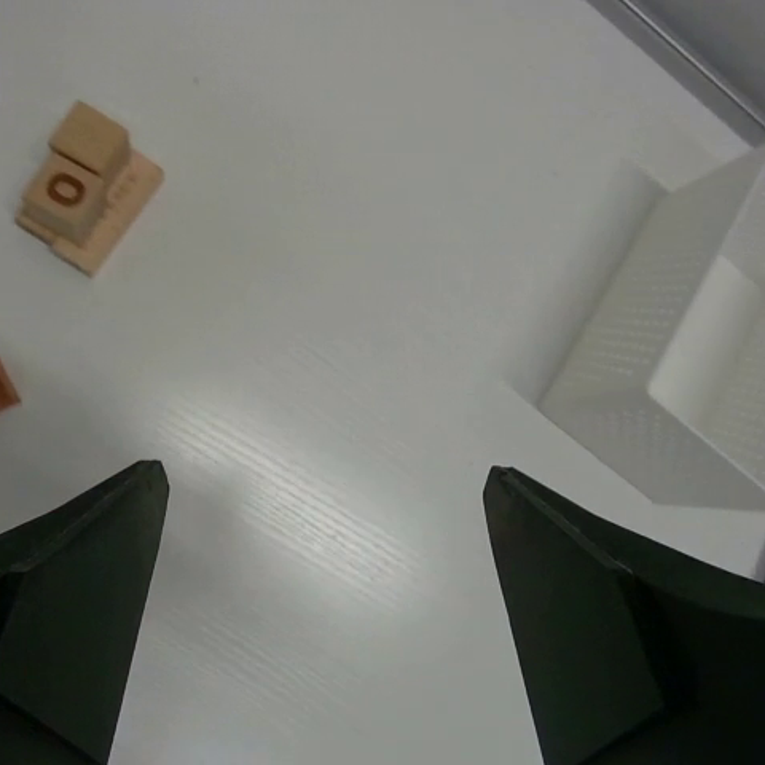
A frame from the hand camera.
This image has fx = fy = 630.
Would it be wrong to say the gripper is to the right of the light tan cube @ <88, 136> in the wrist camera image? no
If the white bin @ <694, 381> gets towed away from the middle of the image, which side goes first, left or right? right
